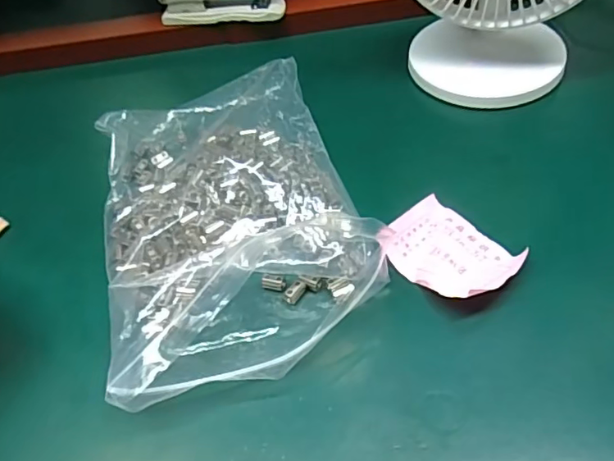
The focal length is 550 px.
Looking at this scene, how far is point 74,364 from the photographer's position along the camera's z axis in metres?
0.351

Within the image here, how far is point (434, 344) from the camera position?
0.331 metres

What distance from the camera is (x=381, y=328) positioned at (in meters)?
0.342

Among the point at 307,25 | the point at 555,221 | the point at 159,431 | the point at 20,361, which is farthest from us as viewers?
the point at 307,25

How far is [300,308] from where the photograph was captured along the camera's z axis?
14.19 inches

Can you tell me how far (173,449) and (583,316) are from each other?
0.837 feet

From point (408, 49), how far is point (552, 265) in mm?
259

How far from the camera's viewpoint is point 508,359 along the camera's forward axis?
32.1cm

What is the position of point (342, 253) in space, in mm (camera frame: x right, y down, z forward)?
(24, 16, 371)

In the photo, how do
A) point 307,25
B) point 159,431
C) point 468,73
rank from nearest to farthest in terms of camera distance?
1. point 159,431
2. point 468,73
3. point 307,25

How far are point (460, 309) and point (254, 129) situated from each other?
238 mm

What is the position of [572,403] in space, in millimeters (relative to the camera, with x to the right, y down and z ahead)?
(146, 95, 300)

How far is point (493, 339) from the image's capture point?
330 millimetres

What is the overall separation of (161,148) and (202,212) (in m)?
0.109

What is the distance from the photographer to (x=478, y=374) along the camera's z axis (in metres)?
0.317

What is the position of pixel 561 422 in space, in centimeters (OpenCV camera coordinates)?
(13.7, 10.3, 29.3)

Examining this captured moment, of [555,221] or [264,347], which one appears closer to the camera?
[264,347]

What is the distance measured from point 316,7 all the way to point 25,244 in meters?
0.365

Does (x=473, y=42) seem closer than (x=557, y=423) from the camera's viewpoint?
No

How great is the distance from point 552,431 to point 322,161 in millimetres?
246

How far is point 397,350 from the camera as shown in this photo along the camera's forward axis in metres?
0.331

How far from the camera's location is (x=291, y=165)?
0.440 m

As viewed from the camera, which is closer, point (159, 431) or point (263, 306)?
point (159, 431)
